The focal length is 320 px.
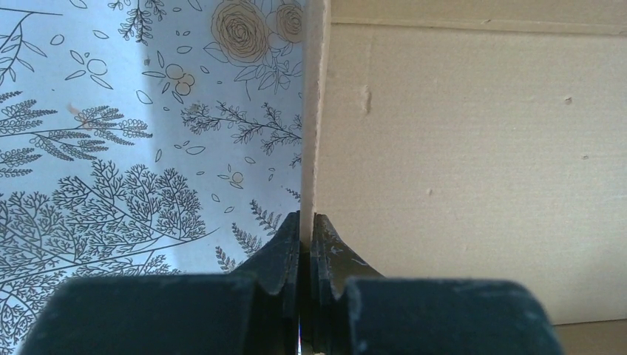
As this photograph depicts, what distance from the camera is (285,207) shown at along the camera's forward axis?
0.23 metres

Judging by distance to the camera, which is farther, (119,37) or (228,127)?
(228,127)

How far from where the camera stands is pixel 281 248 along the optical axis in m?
0.10

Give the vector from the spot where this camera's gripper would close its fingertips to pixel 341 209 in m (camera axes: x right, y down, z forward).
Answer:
(0.016, -0.003, 0.023)

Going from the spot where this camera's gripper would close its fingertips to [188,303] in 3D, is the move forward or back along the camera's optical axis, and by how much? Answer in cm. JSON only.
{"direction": "back", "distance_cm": 11.8}

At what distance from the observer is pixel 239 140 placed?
8.11 inches

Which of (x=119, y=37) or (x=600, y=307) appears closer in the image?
(x=119, y=37)

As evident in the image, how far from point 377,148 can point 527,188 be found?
10.5cm

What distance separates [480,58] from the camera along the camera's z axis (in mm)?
173

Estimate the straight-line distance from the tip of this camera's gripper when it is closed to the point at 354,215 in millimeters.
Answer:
35

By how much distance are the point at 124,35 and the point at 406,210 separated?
0.18 meters

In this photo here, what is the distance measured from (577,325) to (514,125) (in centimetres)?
15.4

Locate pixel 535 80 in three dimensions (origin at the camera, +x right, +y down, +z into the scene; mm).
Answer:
(129, -58, 183)

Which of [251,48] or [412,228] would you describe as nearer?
[412,228]

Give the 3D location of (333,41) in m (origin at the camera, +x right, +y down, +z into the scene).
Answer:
(0.009, -0.067, 0.152)

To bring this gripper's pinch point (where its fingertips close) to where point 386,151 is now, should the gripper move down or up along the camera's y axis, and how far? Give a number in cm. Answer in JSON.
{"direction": "up", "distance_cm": 3.5}

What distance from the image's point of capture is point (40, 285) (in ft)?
0.49

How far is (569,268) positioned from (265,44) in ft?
0.85

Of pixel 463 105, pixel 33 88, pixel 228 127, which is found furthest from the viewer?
pixel 228 127

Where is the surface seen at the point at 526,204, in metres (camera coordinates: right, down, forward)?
(0.134, 0.015, 0.199)

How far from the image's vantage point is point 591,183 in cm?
20.7

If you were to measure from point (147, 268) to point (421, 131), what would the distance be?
171mm

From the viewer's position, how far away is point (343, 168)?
0.17 m

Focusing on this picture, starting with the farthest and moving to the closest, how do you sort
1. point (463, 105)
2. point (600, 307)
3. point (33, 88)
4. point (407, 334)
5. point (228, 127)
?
point (600, 307) > point (228, 127) > point (463, 105) > point (33, 88) > point (407, 334)

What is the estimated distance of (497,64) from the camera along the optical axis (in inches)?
6.92

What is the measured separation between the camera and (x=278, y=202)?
0.23 meters

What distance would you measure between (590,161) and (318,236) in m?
0.20
